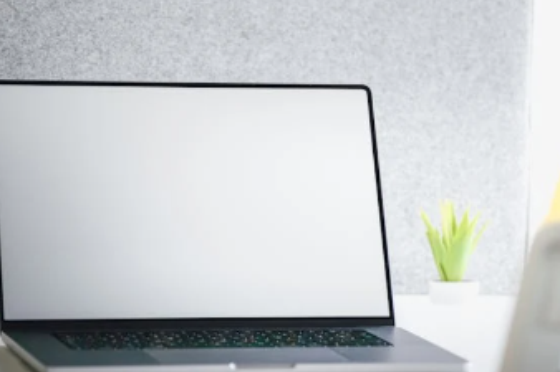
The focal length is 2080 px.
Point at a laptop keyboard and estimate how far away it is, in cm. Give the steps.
Pixel: (227, 339)
Edges: (58, 336), (390, 343)
Apparent span = sqrt((390 - 58)^2 + (343 - 336)^2) = 332 px
Actual span ≈ 27.8 cm
Distance from the camera = focal length * actual span / apparent span = 2080 * 27.8 / 332 = 174.2 cm
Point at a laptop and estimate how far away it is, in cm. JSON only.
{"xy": [194, 233], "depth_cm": 184.3}
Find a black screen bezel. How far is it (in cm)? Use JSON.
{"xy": [184, 321], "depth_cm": 181.0}
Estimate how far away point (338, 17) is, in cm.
211.0
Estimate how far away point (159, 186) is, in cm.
185.0
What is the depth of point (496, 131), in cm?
217.0
